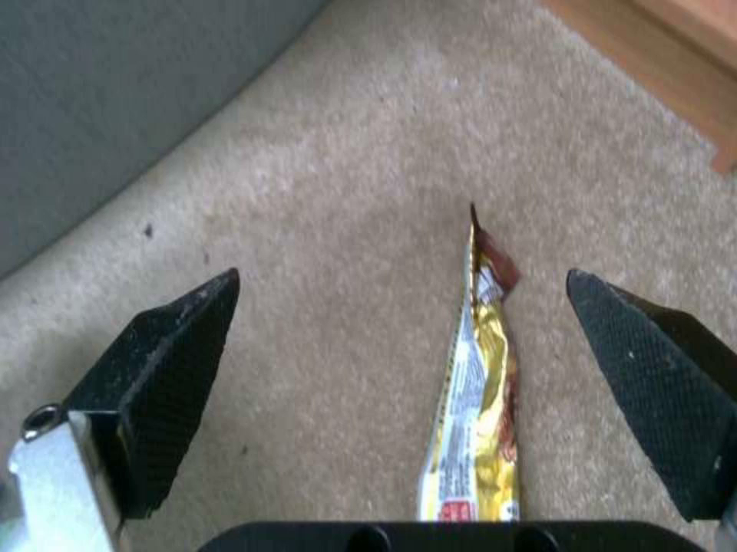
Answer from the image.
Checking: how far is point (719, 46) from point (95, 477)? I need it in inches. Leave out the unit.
15.9

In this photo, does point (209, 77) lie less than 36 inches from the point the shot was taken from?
yes

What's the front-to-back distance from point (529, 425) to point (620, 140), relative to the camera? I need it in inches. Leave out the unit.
2.2

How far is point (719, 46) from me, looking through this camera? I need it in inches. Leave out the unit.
10.8

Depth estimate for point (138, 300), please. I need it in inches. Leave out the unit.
13.9

